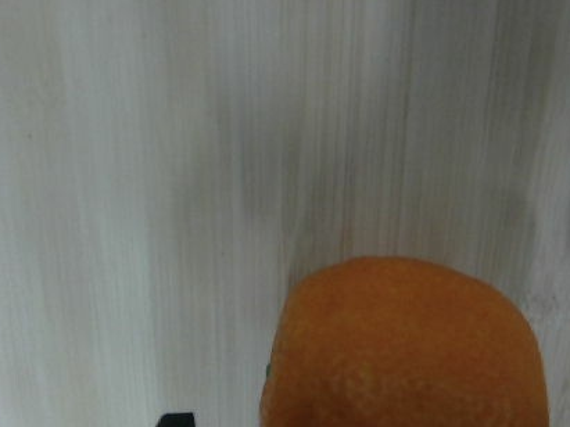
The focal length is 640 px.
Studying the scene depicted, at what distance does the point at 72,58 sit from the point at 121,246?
0.178 feet

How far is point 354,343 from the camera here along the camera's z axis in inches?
5.58

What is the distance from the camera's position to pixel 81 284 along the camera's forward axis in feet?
0.649

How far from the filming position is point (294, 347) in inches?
5.95

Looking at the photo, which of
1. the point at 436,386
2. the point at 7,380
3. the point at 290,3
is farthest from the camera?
the point at 7,380

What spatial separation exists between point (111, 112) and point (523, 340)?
123mm

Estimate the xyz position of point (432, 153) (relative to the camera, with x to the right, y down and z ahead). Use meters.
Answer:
(0.042, -0.017, 0.179)

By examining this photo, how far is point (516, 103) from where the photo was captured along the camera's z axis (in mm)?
173

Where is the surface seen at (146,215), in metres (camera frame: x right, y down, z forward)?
(-0.040, 0.001, 0.189)

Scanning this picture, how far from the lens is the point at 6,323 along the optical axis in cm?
20.4

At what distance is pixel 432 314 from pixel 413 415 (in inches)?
1.02

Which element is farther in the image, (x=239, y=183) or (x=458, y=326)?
(x=239, y=183)

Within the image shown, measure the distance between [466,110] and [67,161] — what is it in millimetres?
112

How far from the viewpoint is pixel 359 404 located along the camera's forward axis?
13.4 cm

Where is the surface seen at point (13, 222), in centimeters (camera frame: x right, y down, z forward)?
(-7.7, 0.2, 19.1)

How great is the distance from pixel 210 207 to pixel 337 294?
5.1cm

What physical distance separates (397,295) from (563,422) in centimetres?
10.5

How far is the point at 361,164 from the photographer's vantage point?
18.1cm

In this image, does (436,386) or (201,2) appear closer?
(436,386)

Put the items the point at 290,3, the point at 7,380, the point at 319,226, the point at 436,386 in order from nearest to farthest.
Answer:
the point at 436,386, the point at 290,3, the point at 319,226, the point at 7,380

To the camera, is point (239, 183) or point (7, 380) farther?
point (7, 380)

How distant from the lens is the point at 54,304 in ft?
0.658

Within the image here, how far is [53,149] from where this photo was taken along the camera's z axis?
7.17 inches
